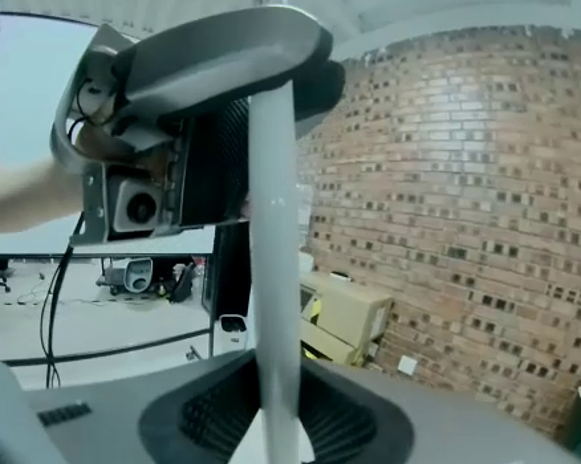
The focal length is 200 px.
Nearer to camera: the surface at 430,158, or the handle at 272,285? the handle at 272,285
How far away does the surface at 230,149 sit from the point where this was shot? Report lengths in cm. around 11.6 centimeters
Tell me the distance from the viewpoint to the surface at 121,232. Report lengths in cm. around 9.1 centimeters
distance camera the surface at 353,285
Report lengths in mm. around 1117 millimeters
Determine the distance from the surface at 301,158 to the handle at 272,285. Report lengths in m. around 1.689 meters
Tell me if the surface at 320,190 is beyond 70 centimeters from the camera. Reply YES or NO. YES
